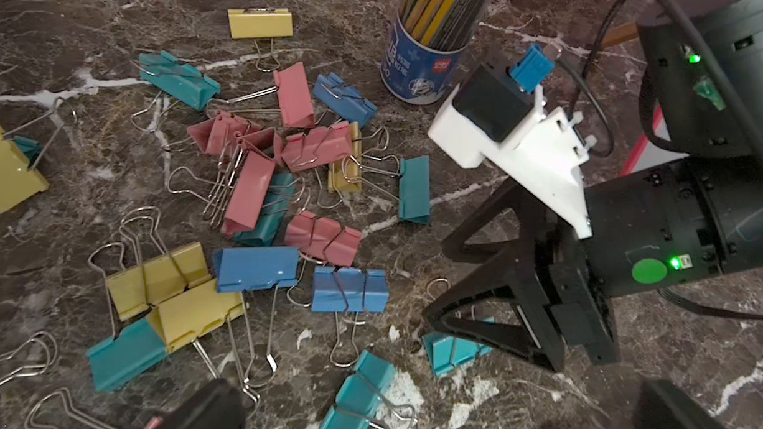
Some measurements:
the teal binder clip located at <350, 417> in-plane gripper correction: Left 54 millimetres and down 159 millimetres
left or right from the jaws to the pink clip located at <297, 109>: Left
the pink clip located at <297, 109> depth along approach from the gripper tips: 257 millimetres
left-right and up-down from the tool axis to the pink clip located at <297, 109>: Left 114 millimetres and down 28 millimetres
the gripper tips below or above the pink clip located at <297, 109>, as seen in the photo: Below
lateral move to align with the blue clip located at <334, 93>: Left 88 millimetres
